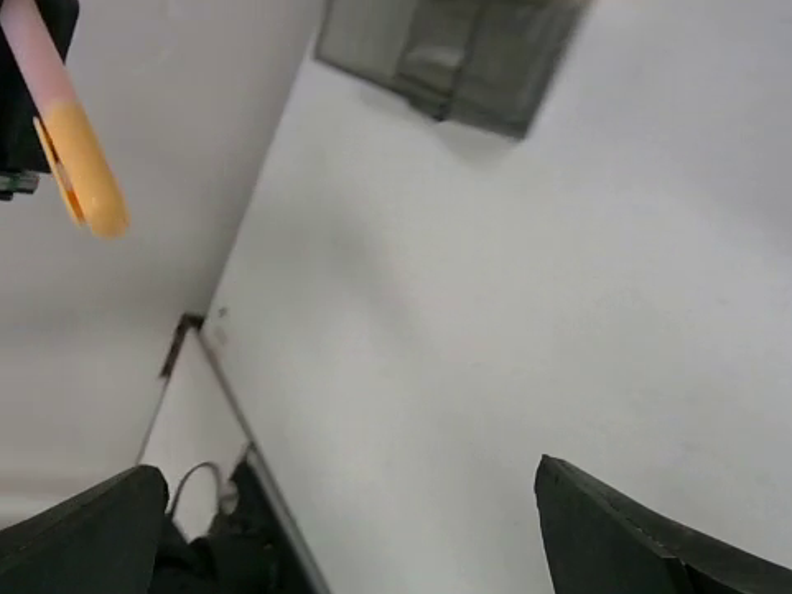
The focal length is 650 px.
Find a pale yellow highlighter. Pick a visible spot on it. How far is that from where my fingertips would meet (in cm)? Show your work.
Where the fingertips would meet: at (348, 477), depth: about 14.9 cm
Pale yellow highlighter: at (93, 194), depth: about 21.0 cm
Forward = object depth - fingertip depth = 21.0 - 14.9 = 6.1 cm
Right of the fingertips: about -8.5 cm
Down from the fingertips: about -8.3 cm
Distance = sqrt(forward^2 + right^2 + down^2) = sqrt(6.1^2 + (-8.5)^2 + (-8.3)^2) = 13.4 cm
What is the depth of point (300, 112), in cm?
56.8
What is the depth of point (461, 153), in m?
0.40
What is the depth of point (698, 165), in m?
0.29
